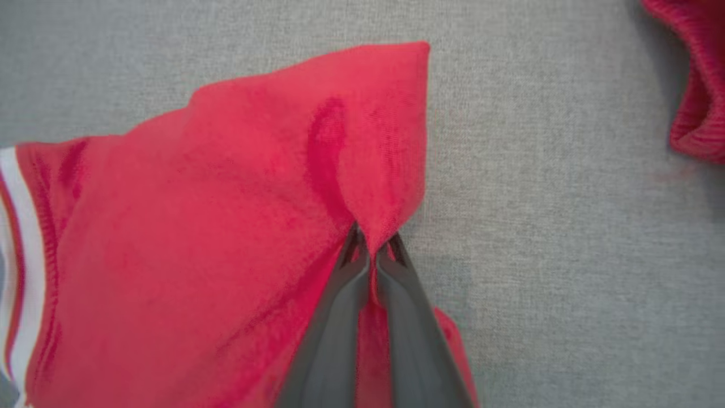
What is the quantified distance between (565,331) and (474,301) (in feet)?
0.140

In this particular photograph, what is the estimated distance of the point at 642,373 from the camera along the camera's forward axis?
11.9cm

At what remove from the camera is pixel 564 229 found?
4.97 inches

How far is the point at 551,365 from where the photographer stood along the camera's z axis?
4.85 inches

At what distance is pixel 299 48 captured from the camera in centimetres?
15.5

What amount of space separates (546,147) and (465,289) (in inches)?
3.04

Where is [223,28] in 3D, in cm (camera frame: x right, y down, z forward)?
(-8.2, -10.3, 16.4)

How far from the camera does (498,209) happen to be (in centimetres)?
13.0

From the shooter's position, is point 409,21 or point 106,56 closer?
point 409,21

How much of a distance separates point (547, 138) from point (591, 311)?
82mm

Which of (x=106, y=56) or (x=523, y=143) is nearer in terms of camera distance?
(x=523, y=143)

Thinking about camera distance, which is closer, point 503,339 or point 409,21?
point 503,339

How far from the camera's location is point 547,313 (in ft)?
0.408

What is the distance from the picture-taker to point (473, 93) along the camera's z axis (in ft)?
0.455

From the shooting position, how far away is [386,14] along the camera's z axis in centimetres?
15.2

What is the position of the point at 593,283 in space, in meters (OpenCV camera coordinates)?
(0.106, 0.037, 0.123)

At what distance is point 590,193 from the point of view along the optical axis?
0.126 m

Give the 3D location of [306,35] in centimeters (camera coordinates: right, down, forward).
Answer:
(-3.0, -9.3, 15.5)

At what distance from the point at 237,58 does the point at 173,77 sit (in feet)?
0.135

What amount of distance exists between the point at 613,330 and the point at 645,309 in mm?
18

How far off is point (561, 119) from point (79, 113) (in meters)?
0.278
